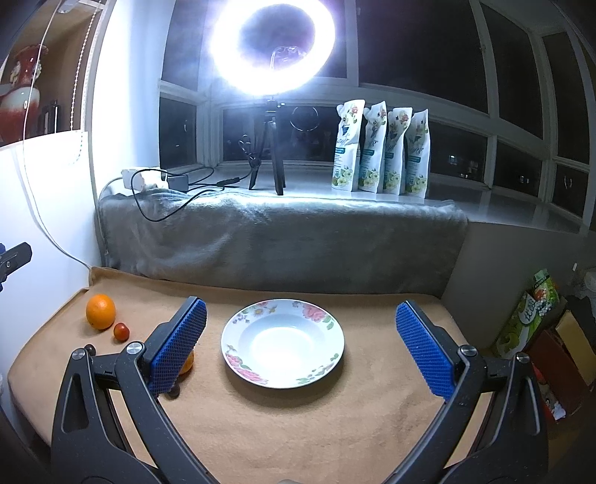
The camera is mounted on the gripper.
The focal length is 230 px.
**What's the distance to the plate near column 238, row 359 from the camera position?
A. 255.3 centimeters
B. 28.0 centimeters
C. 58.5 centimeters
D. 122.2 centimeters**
B.

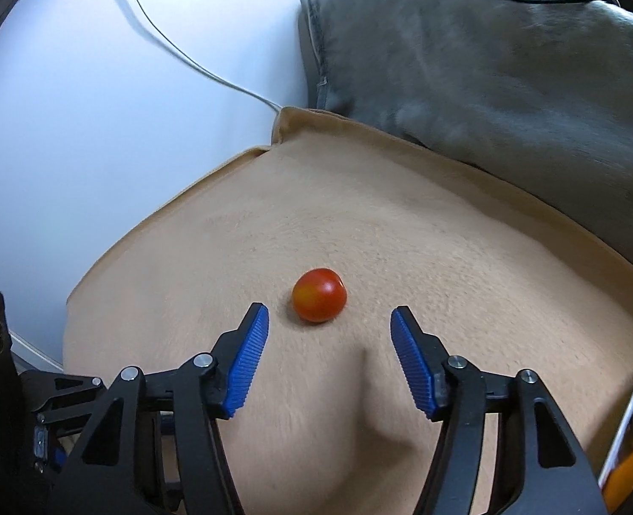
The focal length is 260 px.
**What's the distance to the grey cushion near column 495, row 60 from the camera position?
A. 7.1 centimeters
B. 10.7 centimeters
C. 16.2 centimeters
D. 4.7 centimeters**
B.

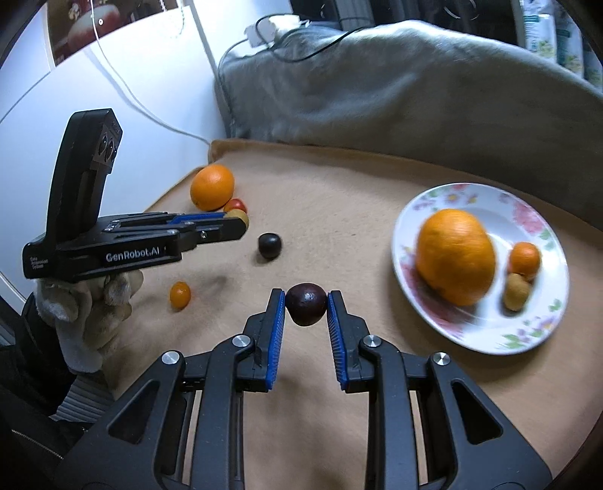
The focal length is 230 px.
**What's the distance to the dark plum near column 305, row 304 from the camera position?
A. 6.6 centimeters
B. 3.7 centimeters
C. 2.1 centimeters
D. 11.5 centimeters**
D.

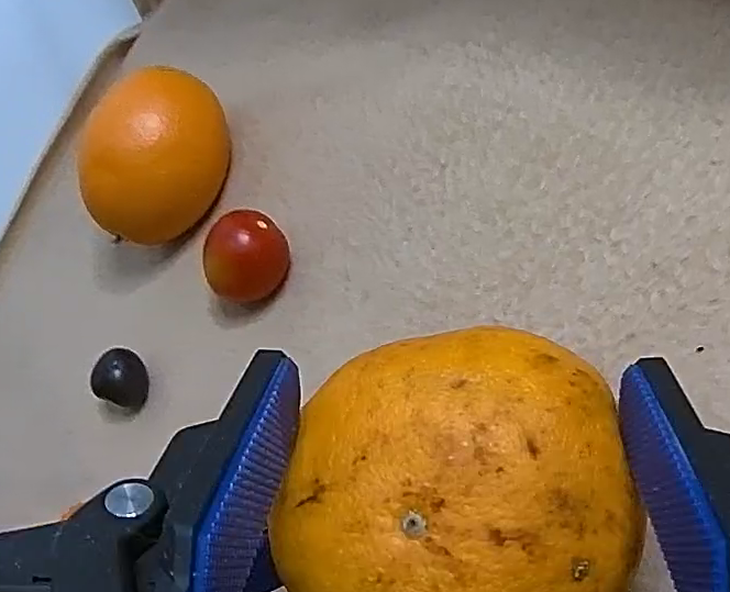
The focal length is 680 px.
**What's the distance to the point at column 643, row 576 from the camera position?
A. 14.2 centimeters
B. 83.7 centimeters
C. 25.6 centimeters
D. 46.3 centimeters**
A.

